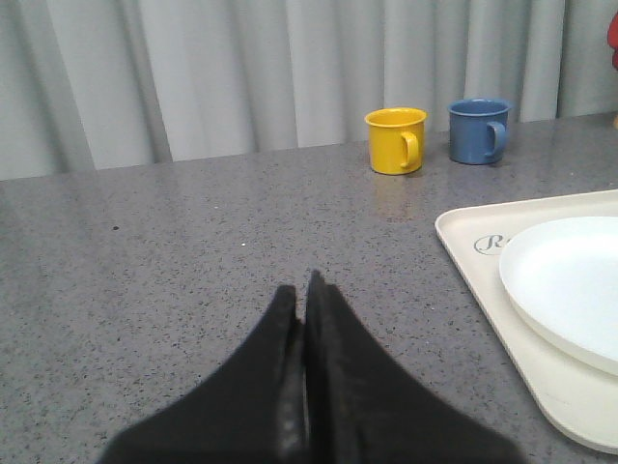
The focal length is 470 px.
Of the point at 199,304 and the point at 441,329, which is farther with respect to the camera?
the point at 199,304

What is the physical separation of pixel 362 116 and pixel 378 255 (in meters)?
0.36

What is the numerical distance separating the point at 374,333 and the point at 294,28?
483 millimetres

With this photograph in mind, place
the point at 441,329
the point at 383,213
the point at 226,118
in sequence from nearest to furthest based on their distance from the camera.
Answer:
the point at 441,329 → the point at 383,213 → the point at 226,118

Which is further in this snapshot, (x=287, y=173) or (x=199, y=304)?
(x=287, y=173)

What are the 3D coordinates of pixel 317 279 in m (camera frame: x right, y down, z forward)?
(0.002, 0.018, 0.122)

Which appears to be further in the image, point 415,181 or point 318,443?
point 415,181

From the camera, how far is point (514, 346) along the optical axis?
31.0 cm

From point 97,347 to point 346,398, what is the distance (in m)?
0.35

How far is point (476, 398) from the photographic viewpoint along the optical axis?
0.956 ft

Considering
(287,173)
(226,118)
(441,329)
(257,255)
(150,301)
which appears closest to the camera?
(441,329)

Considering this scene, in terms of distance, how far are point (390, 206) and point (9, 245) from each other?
43.6cm

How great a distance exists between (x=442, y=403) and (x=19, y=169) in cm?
81.8

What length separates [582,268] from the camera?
0.39 m

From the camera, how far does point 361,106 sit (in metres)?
0.74

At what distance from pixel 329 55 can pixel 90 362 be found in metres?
0.52

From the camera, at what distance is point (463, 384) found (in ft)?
0.99

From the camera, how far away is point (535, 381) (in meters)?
0.28

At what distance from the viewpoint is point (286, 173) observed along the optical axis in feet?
2.16

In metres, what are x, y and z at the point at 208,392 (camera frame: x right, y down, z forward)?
(-0.015, 0.027, 0.071)

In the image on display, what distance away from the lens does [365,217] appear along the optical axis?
20.44 inches

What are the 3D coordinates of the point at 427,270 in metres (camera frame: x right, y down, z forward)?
(0.103, 0.052, 0.416)

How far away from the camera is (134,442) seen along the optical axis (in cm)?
5.7
